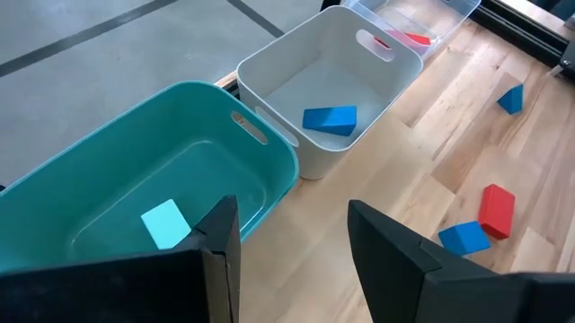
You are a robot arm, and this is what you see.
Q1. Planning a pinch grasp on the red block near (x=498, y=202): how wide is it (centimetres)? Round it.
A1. 4 cm.

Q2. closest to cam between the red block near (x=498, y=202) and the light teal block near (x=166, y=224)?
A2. The light teal block.

